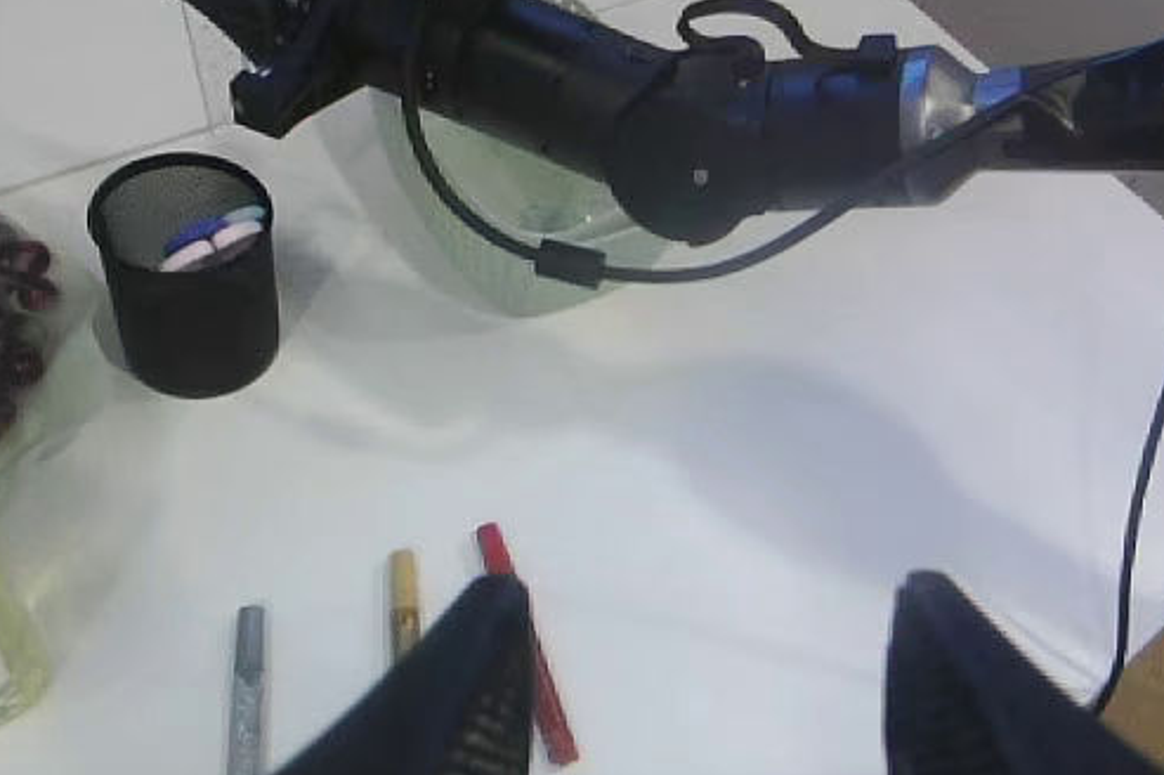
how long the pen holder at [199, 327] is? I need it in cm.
It measures roughly 12.6 cm.

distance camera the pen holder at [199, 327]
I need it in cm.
Estimated at 58.2 cm.

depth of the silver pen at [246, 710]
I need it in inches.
It's 20.9 in away.

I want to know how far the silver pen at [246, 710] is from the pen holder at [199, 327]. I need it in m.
Somewhere around 0.187 m.

